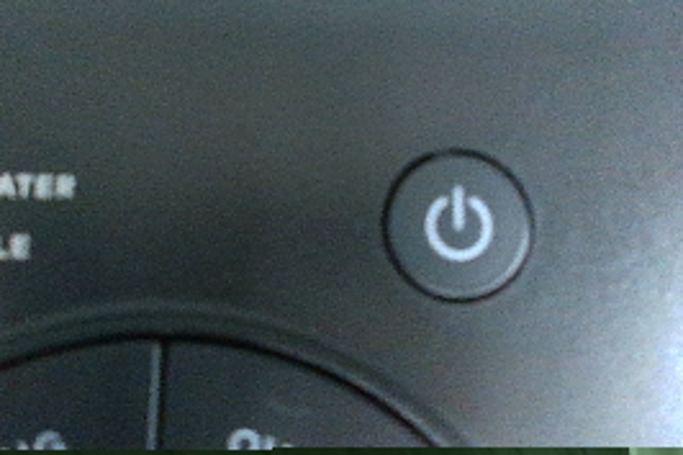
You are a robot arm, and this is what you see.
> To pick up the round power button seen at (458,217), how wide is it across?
1.2 centimeters.
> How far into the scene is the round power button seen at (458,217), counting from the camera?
6.5 centimeters.
